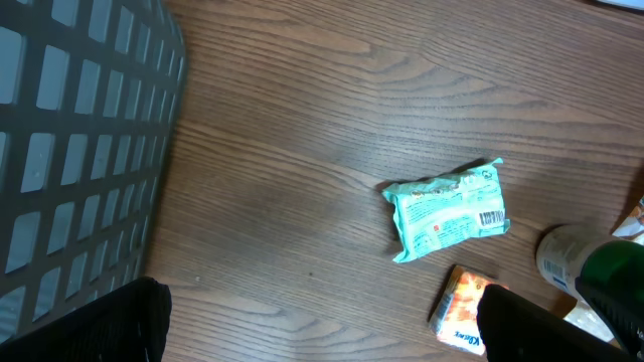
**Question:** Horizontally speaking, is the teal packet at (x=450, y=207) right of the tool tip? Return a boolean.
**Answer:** True

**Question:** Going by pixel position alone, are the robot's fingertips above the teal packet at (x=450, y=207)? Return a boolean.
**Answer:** False

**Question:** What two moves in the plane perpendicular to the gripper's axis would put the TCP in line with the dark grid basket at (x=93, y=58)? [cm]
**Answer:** left by 11.2, then up by 5.7

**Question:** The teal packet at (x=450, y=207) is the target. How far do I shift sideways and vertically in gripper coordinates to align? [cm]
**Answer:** right by 12.1, then down by 8.7

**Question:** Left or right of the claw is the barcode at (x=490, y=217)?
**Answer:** right

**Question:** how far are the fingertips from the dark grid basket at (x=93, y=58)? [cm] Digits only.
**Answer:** 15.9

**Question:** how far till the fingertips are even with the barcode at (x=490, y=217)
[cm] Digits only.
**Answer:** 19.9

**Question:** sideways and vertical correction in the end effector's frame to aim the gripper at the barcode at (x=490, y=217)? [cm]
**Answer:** right by 16.3, then down by 9.8

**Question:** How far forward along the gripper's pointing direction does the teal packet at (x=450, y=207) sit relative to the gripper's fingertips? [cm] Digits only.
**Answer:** 19.8

